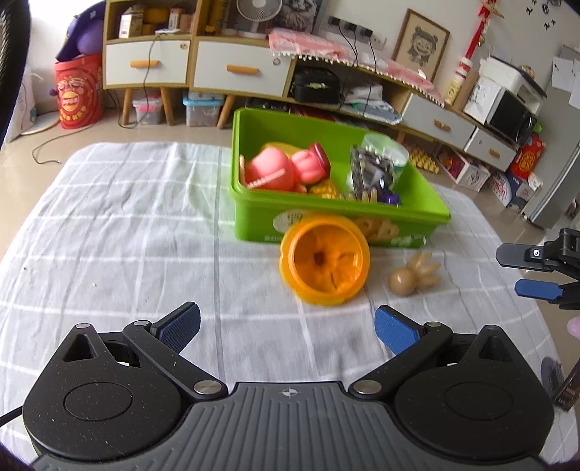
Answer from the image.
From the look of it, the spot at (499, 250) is 16.3 cm from the camera.
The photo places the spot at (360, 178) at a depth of 29.7 cm.
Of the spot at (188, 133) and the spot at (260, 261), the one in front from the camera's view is the spot at (260, 261).
